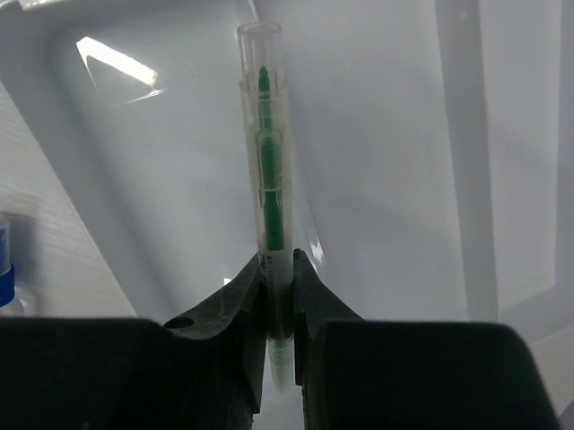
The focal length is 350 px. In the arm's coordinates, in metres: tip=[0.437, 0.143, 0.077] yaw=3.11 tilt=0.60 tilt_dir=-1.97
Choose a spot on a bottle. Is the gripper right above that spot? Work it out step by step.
Bottle: at (11, 305)
Spot straight below the gripper: (280, 257)
Offset right in the image ≈ -0.129 m
Offset up in the image ≈ -0.033 m
Image right, in the arm's axes = (cos(yaw), sin(yaw)) = (cos(3.11), sin(3.11)) = (-1.000, 0.032)
Image up, in the arm's axes = (-sin(yaw), cos(yaw)) = (-0.032, -1.000)
Move = offset right × image right + offset up × image up = -0.129 × (-1.000, 0.032) + (-0.033) × (-0.032, -1.000) = (0.130, 0.029) m
Target = tip + move = (0.437, 0.143) + (0.130, 0.029) = (0.567, 0.172) m
Distance to move = √(0.130² + 0.029²) = 0.133 m
Lined up (within 0.02 m)? 0.133 ≥ 0.02, so no
